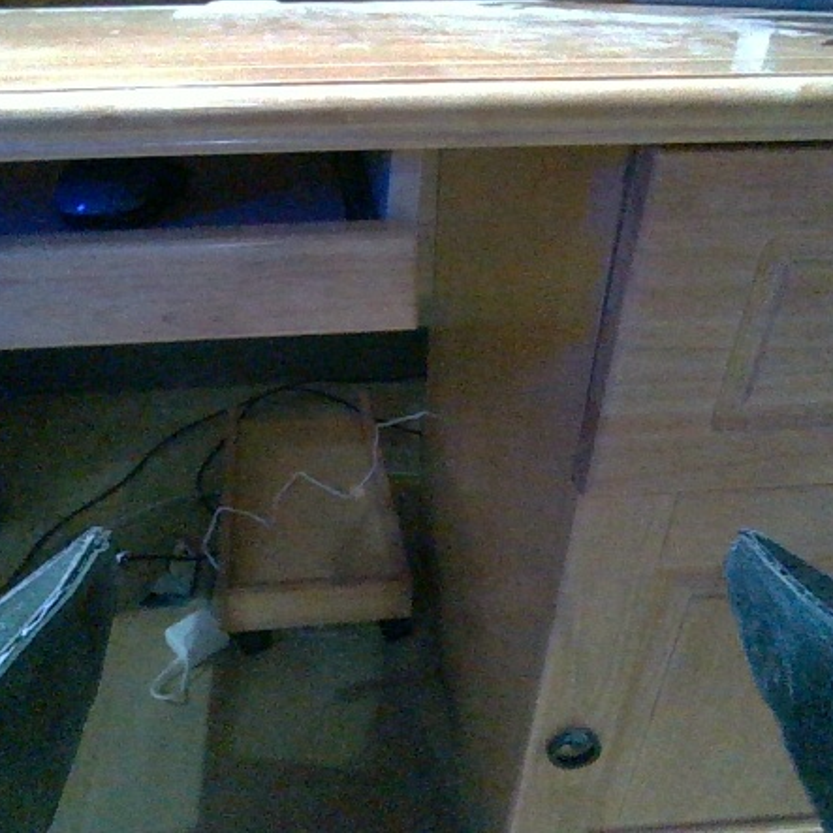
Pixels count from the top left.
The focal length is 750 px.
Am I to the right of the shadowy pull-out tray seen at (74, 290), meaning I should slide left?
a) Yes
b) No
a) Yes
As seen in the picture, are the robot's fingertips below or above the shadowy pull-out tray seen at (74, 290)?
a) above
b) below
b) below
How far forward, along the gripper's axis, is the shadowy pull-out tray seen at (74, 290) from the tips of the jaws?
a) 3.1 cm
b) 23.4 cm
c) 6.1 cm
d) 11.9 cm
b) 23.4 cm
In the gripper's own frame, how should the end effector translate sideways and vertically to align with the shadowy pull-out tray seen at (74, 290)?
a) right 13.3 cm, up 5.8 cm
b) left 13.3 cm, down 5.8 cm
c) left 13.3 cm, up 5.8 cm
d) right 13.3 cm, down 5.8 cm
b) left 13.3 cm, down 5.8 cm
